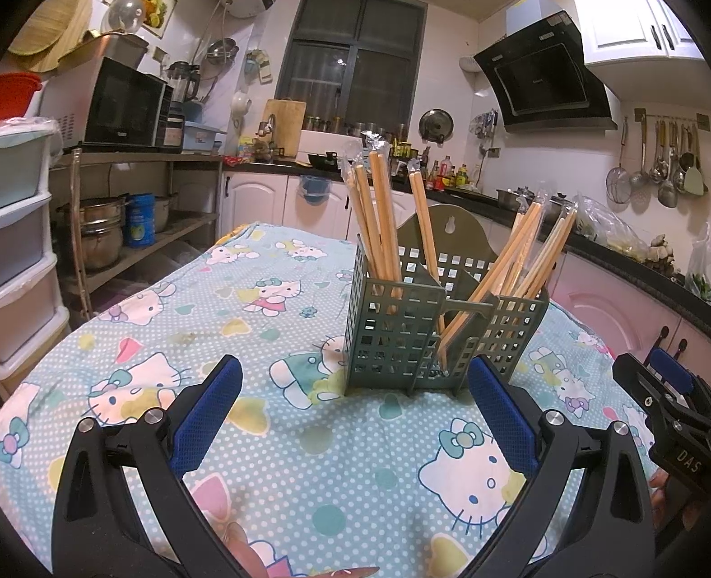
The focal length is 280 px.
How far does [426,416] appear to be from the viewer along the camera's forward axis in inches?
8.42

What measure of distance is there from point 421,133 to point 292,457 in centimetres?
237.4

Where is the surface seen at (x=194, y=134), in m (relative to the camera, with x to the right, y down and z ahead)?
(-0.812, -0.772, 1.071)

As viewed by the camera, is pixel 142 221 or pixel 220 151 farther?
pixel 220 151

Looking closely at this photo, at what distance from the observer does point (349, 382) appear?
0.230 meters

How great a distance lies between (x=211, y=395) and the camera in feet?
0.265

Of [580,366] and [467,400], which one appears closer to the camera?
[467,400]

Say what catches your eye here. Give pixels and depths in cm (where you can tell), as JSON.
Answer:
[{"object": "caddy", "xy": [426, 329], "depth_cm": 21.5}, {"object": "microwave", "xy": [123, 110]}, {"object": "cloth", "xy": [281, 447], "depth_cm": 16.4}]

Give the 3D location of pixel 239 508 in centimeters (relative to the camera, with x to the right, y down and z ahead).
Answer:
(-6.6, 12.8, 11.3)

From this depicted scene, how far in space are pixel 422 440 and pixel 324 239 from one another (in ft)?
1.891

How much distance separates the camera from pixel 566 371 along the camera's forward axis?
0.286 m

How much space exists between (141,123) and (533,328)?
3.735 ft

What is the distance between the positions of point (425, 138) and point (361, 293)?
7.462ft

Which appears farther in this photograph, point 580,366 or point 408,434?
point 580,366

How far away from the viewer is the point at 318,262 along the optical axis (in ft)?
1.712

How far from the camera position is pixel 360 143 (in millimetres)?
1986

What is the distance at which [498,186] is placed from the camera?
5.400 ft

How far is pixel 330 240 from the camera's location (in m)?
0.697
